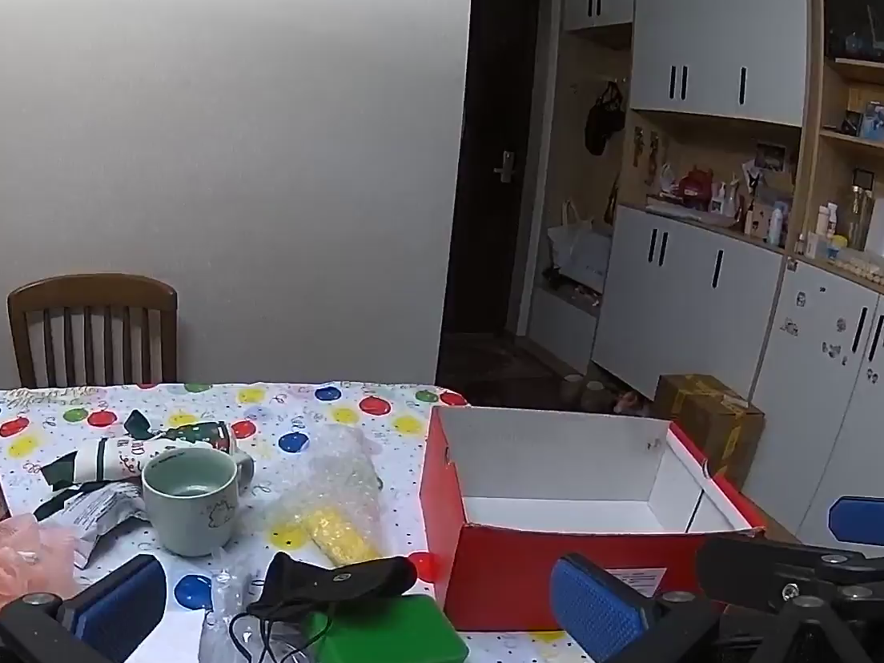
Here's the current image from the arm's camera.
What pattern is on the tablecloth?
It has colourful round spots and small dots on white.
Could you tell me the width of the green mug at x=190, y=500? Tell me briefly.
8.3 centimeters, roughly.
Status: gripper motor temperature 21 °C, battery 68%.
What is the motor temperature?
21 °C.
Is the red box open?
Yes, the red box is open at the top.
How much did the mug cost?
I can't tell from the photo.
